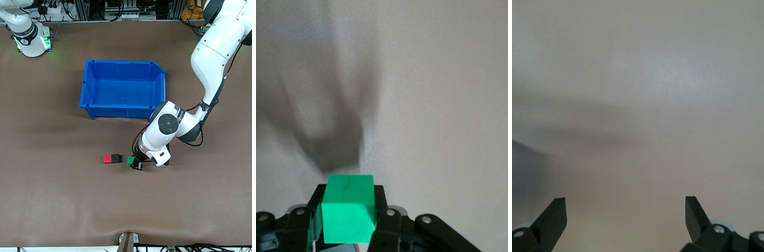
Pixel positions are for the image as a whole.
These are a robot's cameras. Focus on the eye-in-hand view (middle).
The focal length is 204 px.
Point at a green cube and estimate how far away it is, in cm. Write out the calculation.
Location: (349, 209)
Endpoints: (321, 209), (375, 209)
Apparent span = 375 − 321 = 54 px
True span ≈ 3.4 cm
Distance from the camera = focal length × true span ÷ apparent span = 204 × 3.4 ÷ 54 = 12.8 cm
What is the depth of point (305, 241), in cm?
8.6
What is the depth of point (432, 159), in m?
0.205
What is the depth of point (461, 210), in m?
0.251
